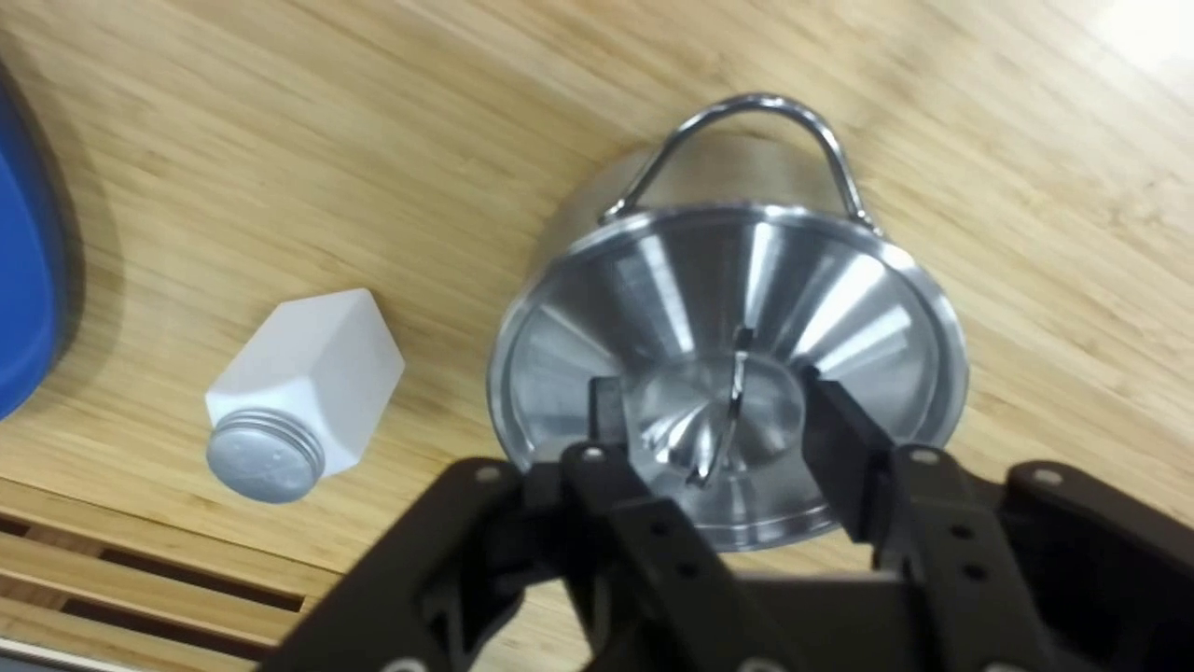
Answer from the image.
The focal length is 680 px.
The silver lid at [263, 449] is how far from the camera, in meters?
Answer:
0.187
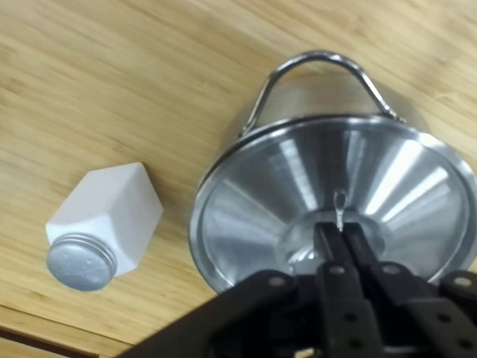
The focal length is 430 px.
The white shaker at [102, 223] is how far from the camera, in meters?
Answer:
0.200
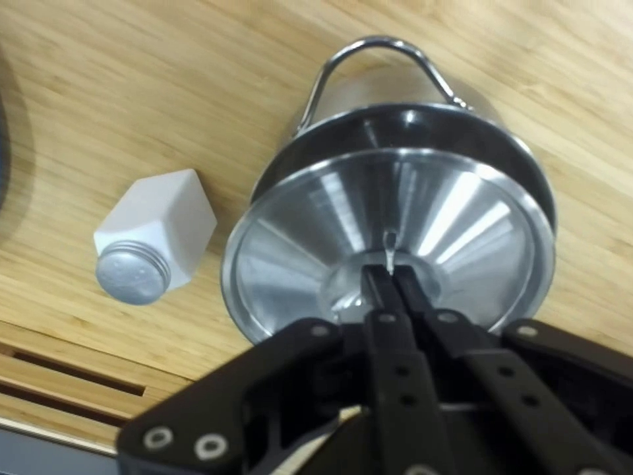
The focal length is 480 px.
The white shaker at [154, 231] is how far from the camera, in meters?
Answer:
0.206
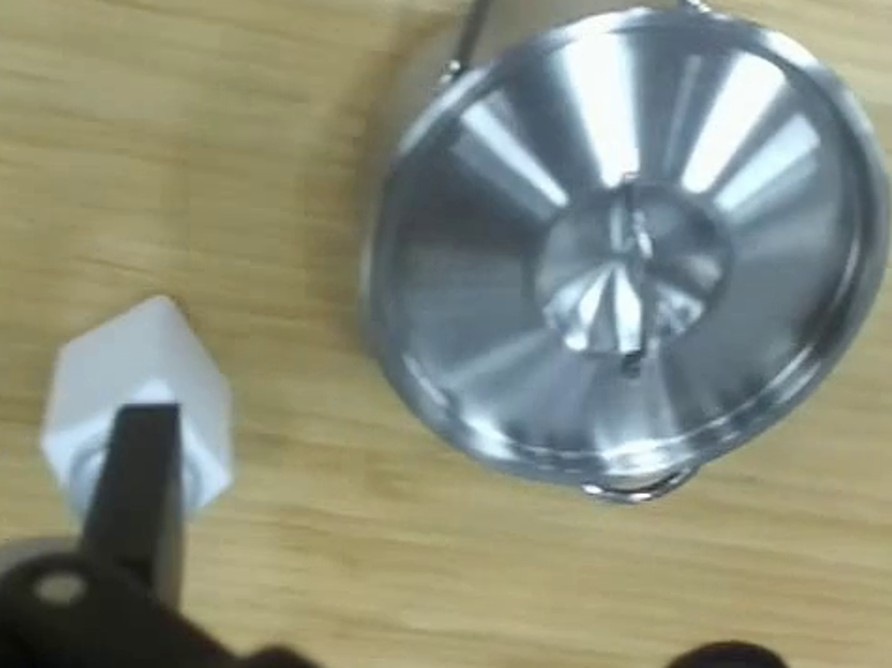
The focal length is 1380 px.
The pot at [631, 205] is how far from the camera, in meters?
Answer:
0.309
